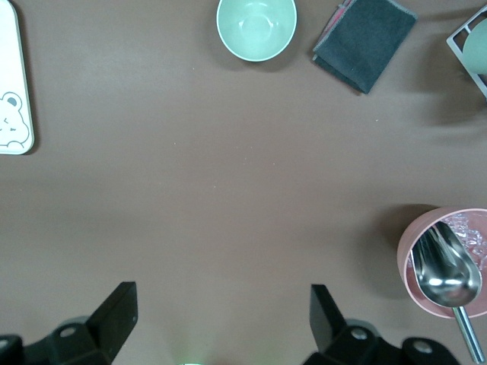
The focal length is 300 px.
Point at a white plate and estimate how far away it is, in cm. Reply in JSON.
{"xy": [16, 121], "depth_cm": 53.2}
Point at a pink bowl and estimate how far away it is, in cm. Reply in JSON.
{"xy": [416, 230], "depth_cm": 48.8}
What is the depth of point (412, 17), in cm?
47.0
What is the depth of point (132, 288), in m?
0.144
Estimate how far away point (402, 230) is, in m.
0.559
